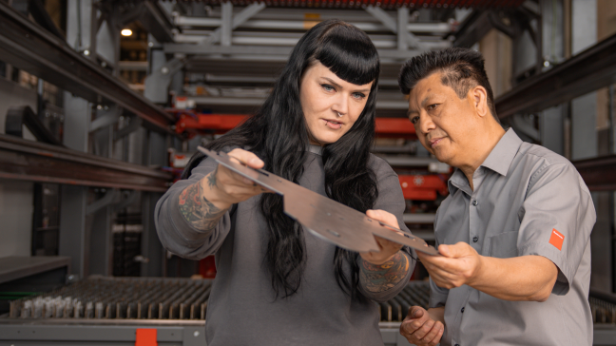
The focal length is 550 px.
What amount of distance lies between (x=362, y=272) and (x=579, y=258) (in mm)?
480

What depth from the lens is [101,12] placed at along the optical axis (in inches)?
138

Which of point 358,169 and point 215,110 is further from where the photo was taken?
point 215,110

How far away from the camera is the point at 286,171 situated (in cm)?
110

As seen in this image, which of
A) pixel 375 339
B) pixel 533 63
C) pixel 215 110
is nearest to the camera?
pixel 375 339

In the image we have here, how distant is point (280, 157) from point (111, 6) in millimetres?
3020

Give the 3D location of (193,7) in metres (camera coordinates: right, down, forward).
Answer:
(-1.10, -1.59, 5.37)

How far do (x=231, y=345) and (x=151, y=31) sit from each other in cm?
366

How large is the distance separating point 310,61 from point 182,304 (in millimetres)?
1661

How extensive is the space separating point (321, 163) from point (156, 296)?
1.83 meters

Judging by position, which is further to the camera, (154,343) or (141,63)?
(141,63)

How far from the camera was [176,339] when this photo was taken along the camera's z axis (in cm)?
227

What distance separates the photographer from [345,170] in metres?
1.14

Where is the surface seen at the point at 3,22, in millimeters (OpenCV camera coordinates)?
(-1173, -579, 2155)

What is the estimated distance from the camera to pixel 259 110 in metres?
1.18

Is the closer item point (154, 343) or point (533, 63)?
point (154, 343)

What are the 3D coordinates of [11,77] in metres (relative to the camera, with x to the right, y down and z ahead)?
(-2.60, -0.84, 4.90)

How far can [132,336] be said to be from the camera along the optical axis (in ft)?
7.43

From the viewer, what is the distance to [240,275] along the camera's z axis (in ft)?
3.51

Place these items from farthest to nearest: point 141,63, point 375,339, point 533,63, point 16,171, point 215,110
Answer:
point 141,63 → point 215,110 → point 533,63 → point 16,171 → point 375,339

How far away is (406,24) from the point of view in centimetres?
441

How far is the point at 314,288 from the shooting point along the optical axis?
3.49 feet

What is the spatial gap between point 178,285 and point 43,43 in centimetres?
141
